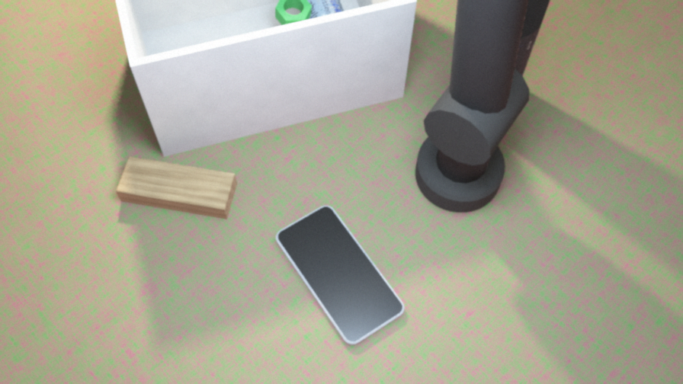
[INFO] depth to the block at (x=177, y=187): 84 cm.
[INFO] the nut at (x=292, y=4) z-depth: 93 cm.
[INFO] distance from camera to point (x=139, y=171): 85 cm.
